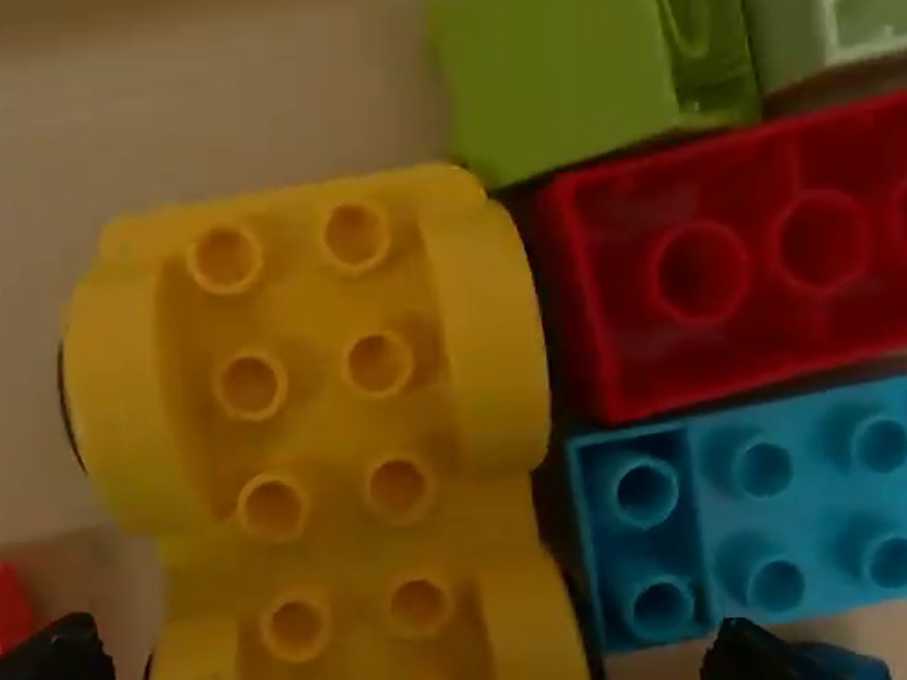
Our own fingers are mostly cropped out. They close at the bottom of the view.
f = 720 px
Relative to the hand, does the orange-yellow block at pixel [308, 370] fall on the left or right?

left

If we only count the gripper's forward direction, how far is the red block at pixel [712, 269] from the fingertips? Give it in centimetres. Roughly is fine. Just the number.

2

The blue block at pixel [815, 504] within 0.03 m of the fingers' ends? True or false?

False.

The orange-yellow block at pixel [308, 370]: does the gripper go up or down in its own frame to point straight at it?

up

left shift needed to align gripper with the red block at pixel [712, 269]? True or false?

False.

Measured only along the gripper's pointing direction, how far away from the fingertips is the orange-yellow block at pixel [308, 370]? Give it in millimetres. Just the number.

13

